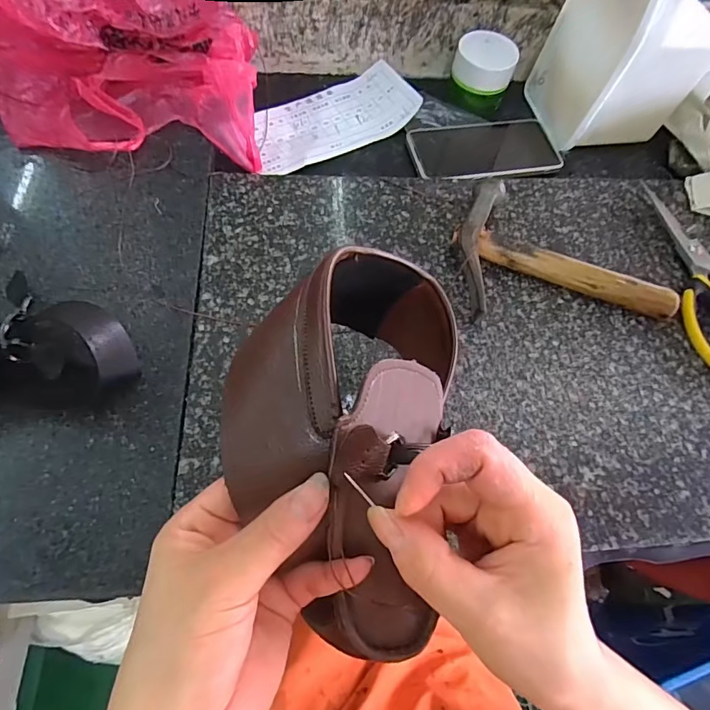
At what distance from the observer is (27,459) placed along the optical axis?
31.4 centimetres

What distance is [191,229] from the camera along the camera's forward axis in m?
0.408

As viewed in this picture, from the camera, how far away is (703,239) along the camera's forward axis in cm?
44.8

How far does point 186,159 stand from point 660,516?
1.653ft

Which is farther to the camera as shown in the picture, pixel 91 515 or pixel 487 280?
pixel 487 280

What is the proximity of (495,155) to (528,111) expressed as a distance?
67 mm

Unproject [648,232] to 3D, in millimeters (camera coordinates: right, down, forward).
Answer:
(286, -119, 447)

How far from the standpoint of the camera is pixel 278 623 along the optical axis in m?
0.211

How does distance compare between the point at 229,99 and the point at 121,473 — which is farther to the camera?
the point at 229,99

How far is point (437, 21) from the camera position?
0.496 m

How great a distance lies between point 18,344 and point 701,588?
0.721 m

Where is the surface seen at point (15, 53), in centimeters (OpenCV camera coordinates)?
(-34.1, -30.3, 45.3)

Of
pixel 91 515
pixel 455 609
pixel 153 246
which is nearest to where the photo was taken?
pixel 455 609

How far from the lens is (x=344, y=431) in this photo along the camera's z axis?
19.0cm

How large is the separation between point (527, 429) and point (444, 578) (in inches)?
8.12

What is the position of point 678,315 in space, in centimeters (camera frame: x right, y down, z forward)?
(28.1, -3.4, 39.9)

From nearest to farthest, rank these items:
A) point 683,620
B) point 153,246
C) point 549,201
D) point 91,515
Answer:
point 91,515
point 153,246
point 549,201
point 683,620

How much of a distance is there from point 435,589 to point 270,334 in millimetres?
141

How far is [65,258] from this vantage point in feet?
1.263

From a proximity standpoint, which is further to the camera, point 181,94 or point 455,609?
point 181,94

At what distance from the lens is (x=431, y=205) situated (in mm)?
441

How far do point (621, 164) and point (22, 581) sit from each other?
662 millimetres

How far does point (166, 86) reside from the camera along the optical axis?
474 mm
